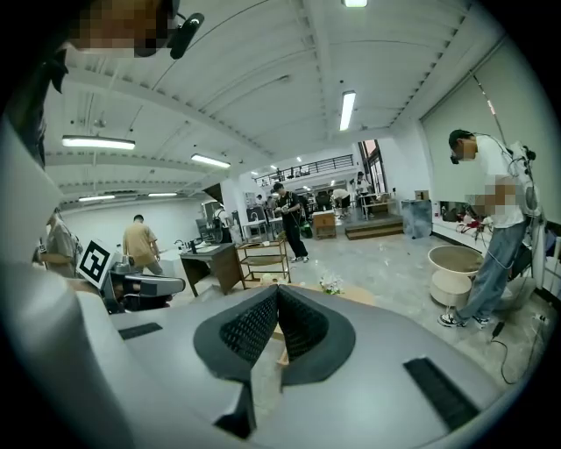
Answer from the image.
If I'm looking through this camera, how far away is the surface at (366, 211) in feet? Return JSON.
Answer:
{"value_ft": 11.5}
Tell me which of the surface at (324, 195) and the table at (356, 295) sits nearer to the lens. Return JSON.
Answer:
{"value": "table at (356, 295)"}
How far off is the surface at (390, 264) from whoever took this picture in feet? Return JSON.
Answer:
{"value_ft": 5.3}
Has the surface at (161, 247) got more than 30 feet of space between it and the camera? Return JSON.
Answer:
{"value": false}
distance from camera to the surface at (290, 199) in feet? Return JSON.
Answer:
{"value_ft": 7.6}
